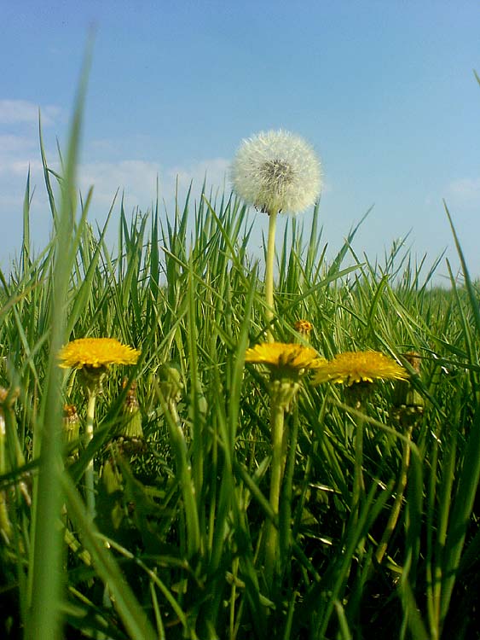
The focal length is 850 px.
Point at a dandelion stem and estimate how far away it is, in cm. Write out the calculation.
Position in the image: (274, 486)
Edges: (268, 589), (275, 394)
Size in the image = √((275 − 268)² + (589 − 394)²) = 195 px
True size ≈ 8.7 cm
Distance = focal length × true size ÷ size in the image = 850 × 8.7 ÷ 195 = 37.9 cm
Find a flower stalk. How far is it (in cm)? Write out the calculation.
Position in the image: (280, 405)
Edges: (268, 591), (286, 344)
Size in the image = √((286 − 268)² + (591 − 344)²) = 248 px
True size ≈ 11.3 cm
Distance = focal length × true size ÷ size in the image = 850 × 11.3 ÷ 248 = 38.7 cm
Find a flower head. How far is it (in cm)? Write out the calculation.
Position in the image: (359, 369)
Edges: (316, 370), (402, 367)
Size in the image = √((402 − 316)² + (370 − 367)²) = 86 px
True size ≈ 4.4 cm
Distance = focal length × true size ÷ size in the image = 850 × 4.4 ÷ 86 = 43.5 cm
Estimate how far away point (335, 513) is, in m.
0.48
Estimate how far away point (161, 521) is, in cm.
39.1
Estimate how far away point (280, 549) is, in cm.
36.8
